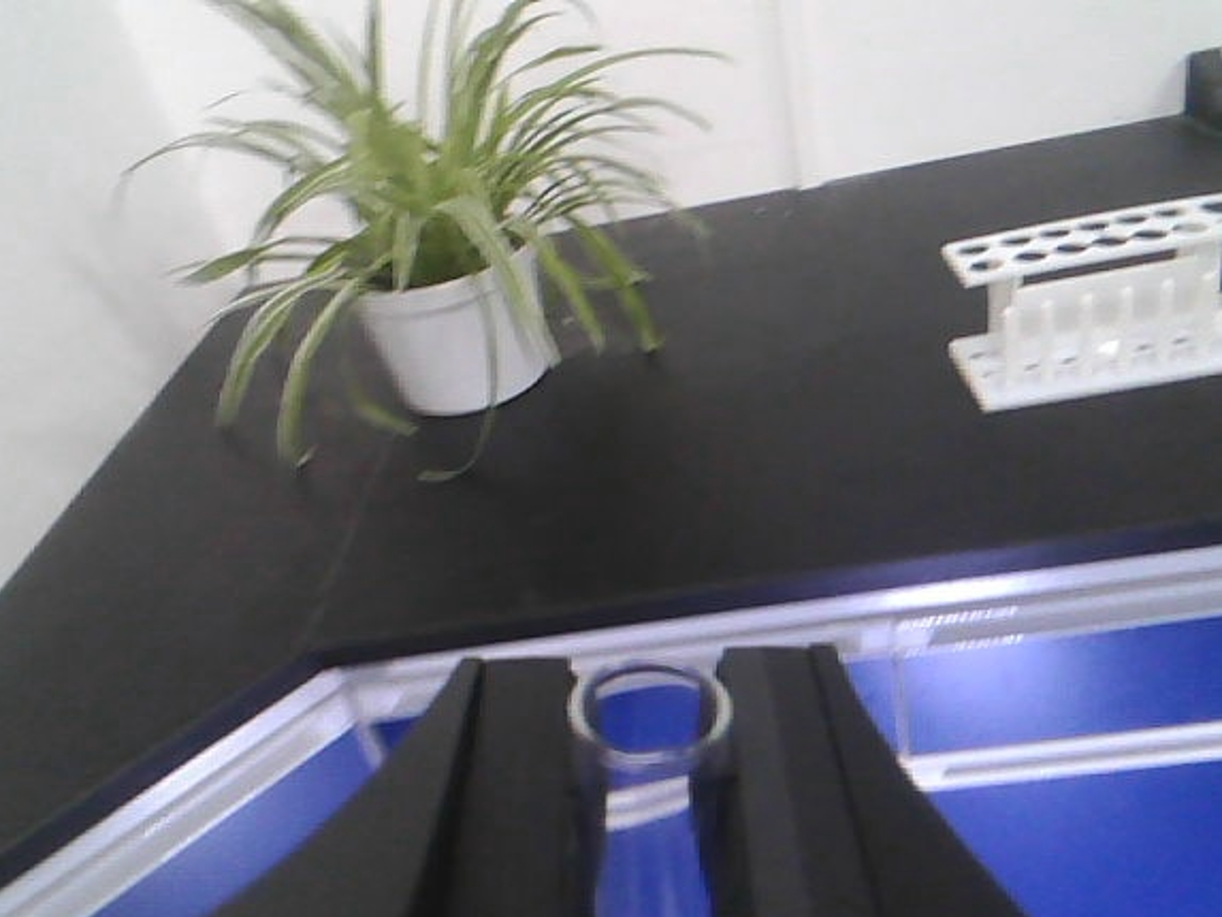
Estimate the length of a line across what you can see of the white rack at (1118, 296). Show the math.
Actual size ≈ 13.2 cm
Edge pixels: (1104, 211), (1134, 386)
Size in the image = √((1134 - 1104)² + (386 - 211)²) = 178 px
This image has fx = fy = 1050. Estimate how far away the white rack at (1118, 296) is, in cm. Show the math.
Depth = focal length × actual size / size in the image = 1050 × 13.2 / 178 = 77.9 cm
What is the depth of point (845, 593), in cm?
66.9
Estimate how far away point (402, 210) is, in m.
0.83
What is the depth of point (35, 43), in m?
0.98
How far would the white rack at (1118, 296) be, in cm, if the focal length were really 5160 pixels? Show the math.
Depth = focal length × actual size / size in the image = 5160 × 13.2 / 178 = 382.7 cm
